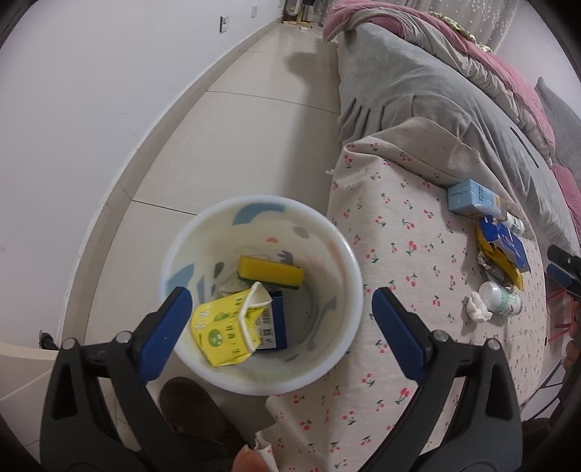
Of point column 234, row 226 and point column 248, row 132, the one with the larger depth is point column 248, row 132.
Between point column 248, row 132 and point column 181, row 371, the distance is 0.709 m.
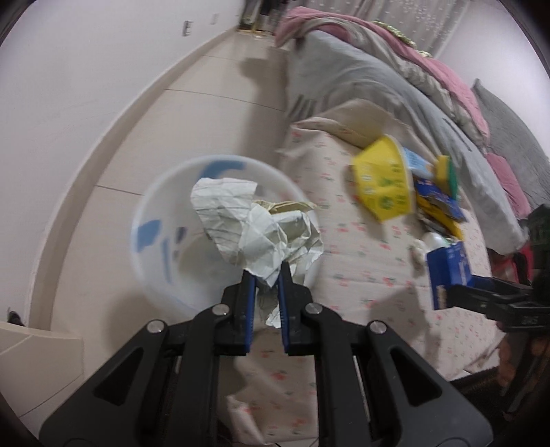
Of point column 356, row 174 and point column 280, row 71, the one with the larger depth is point column 280, row 71.
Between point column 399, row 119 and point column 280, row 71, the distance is 1.233 m.
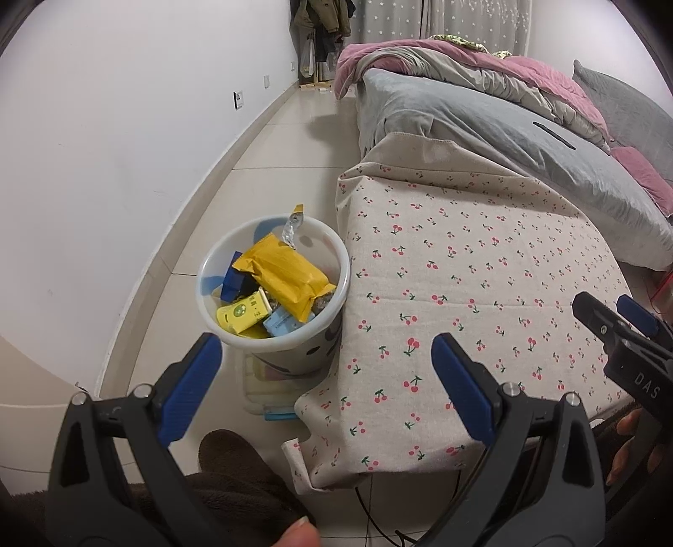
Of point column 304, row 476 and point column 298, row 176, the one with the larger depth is point column 298, row 176.
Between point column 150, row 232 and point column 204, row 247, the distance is 0.186 m.
